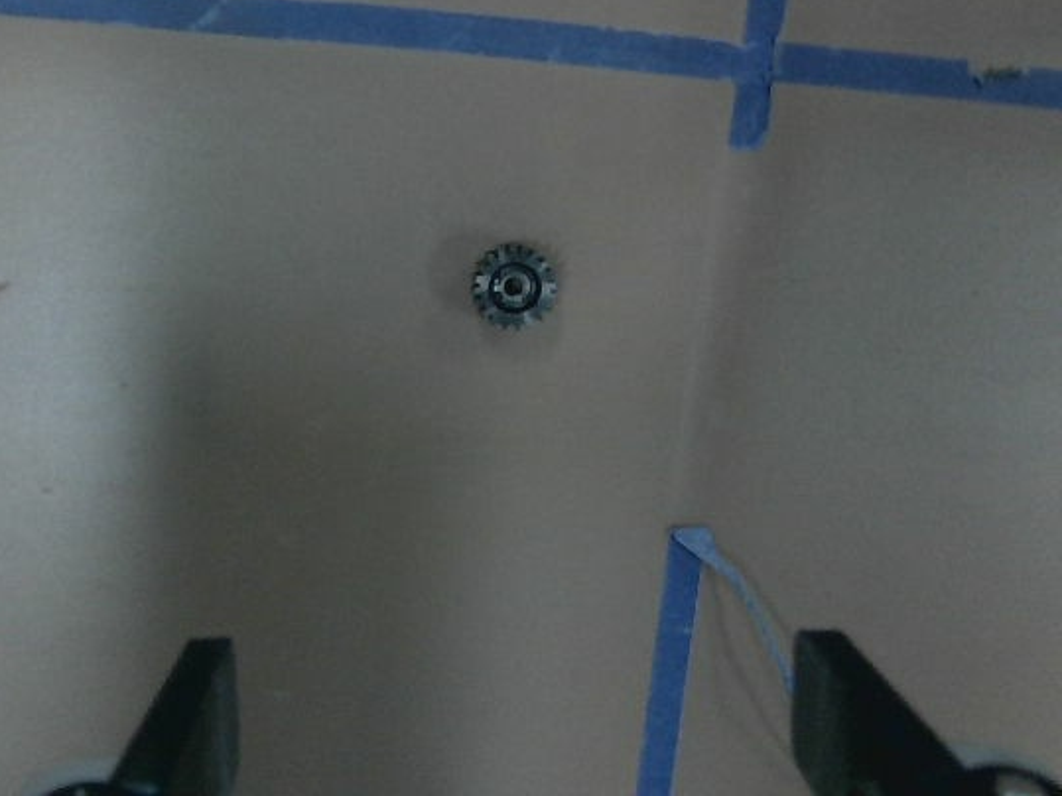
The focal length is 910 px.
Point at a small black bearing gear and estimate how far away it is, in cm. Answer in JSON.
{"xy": [513, 284], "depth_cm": 23.5}
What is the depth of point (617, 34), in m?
0.23
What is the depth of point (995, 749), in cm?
25.9
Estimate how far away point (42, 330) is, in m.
0.24
